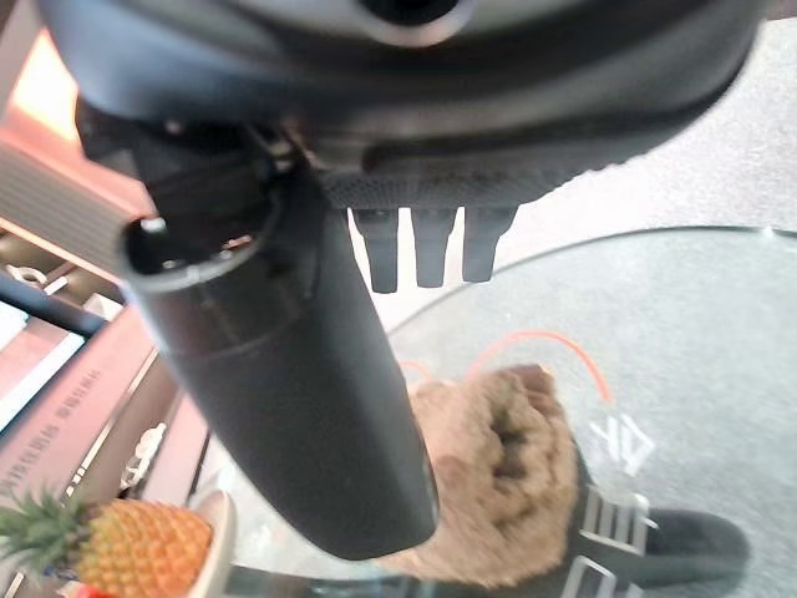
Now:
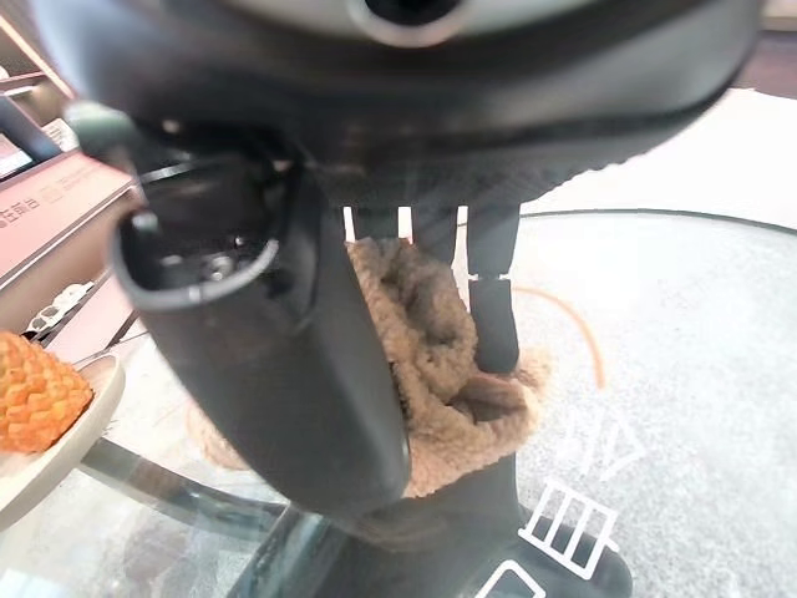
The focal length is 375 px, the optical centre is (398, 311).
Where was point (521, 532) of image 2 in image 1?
[581, 532]
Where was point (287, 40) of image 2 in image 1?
on the gripper
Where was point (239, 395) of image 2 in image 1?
on the gripper
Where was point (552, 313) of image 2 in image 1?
[552, 344]
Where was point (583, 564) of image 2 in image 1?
[634, 546]
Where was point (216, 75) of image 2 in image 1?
on the gripper
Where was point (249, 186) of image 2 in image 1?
on the gripper
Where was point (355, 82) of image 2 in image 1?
on the gripper
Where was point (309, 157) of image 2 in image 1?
on the gripper
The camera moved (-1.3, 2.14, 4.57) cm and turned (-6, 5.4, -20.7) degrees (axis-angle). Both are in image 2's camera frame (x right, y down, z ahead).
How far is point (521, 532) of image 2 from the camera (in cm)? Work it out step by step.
In image 1: (581, 532)
Lens distortion: small
Without the rotation = (581, 532) rotated by (6, -5.4, 20.7) degrees = (456, 516)
Disparity in x = 456 - 521 = -65 px
Pixels from centre = 456 - 398 = 58 px
Depth = (focal length · move right - pixels from centre · move ahead) / disparity = (375 · (-1.3) - 58 · 4.57) / (-65) = (-487.5 - 265.06) / (-65) = -752.56 / (-65) = 11.6 cm
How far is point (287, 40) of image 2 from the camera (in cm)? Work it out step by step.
In image 1: it moves with the camera, so can't triangulate
Estimated depth ≈ 4.2 cm
